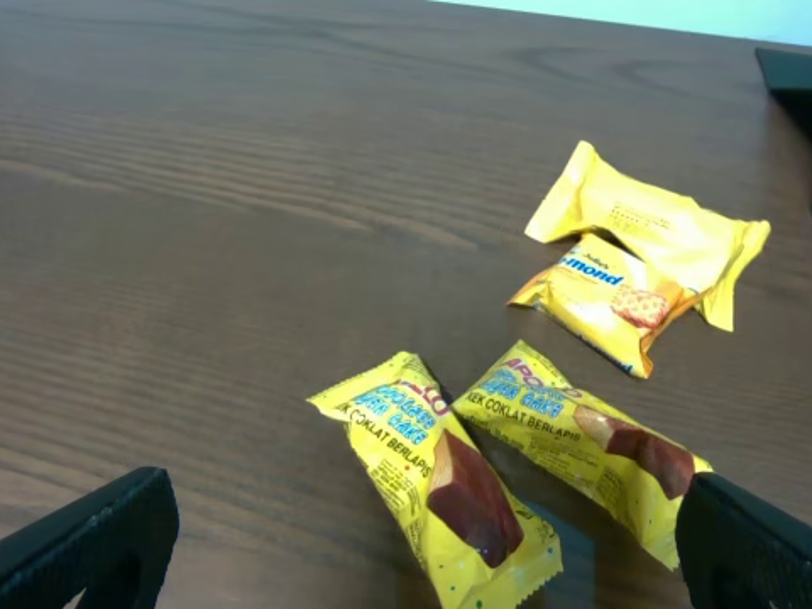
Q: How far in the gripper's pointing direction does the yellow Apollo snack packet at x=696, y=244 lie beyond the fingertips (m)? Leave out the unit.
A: 0.194
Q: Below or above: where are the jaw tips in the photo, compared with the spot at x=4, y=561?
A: above
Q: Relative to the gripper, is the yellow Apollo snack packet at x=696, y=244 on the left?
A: no
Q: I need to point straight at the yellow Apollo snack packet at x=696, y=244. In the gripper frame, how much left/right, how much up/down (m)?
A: right by 0.139 and down by 0.023
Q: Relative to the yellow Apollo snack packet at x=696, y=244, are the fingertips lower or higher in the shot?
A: lower
